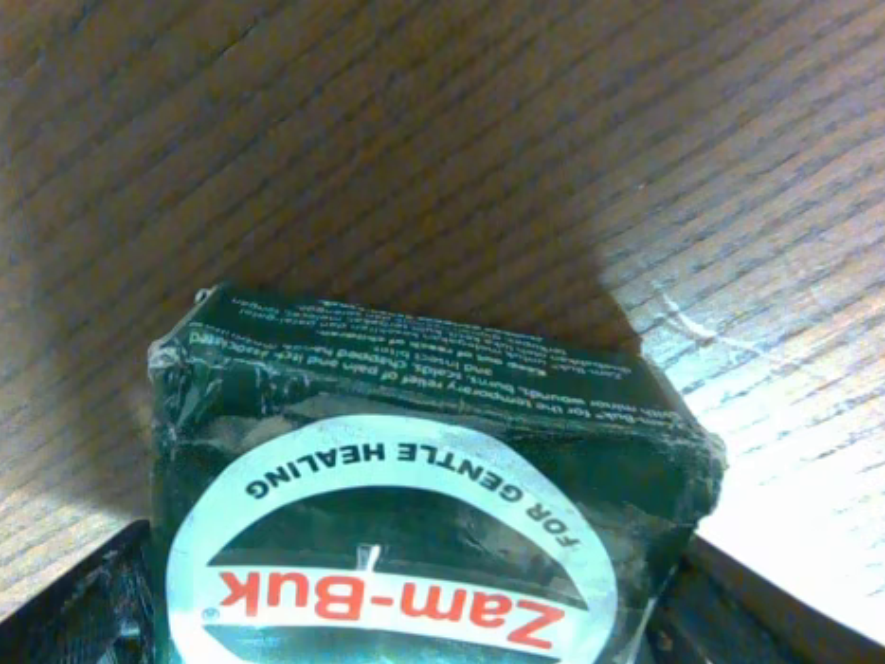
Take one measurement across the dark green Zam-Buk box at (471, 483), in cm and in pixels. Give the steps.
Physical size ≈ 6.4 cm
Opposite edges: (154, 483), (719, 483)
Size in pixels = 719 − 154 = 565 px
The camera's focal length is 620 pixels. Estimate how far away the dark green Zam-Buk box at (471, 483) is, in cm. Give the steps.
Distance from the camera = focal length × physical size / size in pixels = 620 × 6.4 / 565 = 7.0 cm
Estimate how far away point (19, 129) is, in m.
0.08
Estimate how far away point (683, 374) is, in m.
0.09
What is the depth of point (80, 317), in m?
0.09
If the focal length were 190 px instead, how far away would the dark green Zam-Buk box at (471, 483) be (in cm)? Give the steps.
Distance from the camera = focal length × physical size / size in pixels = 190 × 6.4 / 565 = 2.2 cm
